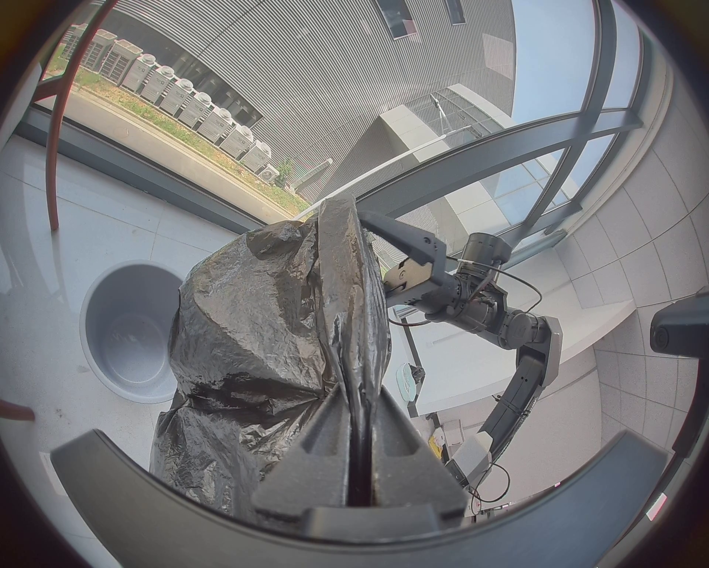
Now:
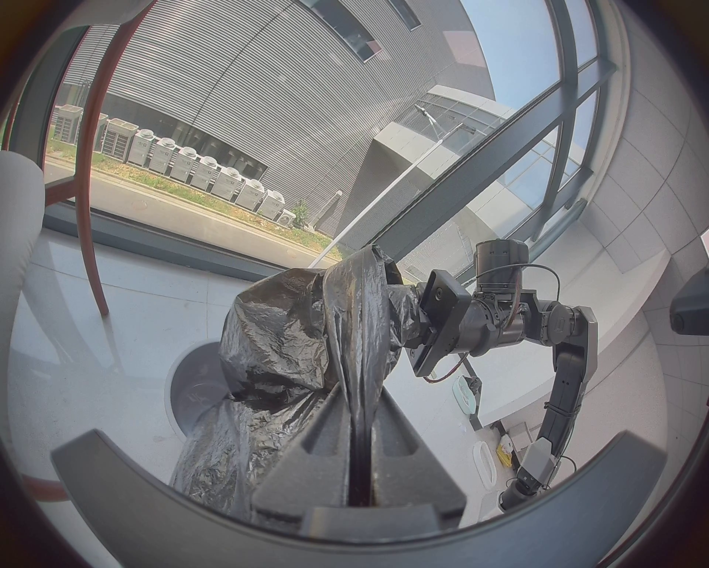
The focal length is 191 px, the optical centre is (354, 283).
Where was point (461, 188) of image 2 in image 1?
[452, 188]
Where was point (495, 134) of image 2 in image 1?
[500, 147]
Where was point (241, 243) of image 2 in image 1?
[217, 190]
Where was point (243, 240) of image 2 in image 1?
[220, 187]
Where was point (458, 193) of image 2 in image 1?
[448, 192]
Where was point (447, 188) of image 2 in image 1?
[438, 184]
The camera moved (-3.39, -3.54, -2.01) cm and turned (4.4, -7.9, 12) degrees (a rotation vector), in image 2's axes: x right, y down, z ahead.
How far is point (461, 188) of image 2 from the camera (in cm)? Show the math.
Same point in image 1: (452, 188)
Lens distortion: too large to triangulate
Estimated depth ≈ 74.1 cm
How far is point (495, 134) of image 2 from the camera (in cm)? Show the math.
Same point in image 1: (500, 147)
Lens distortion: too large to triangulate
Estimated depth ≈ 64.6 cm
